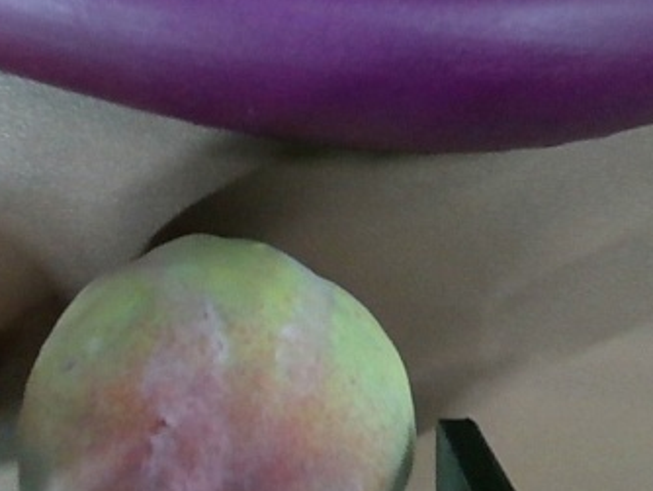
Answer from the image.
Operator: Find the depth of the spot at column 376, row 470. Tell me briefly.
Robot: Approximately 0.136 m.
Operator: So which is further, the spot at column 595, row 90 or the spot at column 2, row 443? Answer in a sentence.
Robot: The spot at column 2, row 443 is deeper.
Operator: Does the spot at column 169, row 55 appear deeper in the image than the spot at column 192, row 132?
Robot: Nope
Operator: Which one is more distant from the lens: the spot at column 315, row 0 or the spot at column 126, row 280? Answer in a sentence.
Robot: The spot at column 126, row 280 is further.
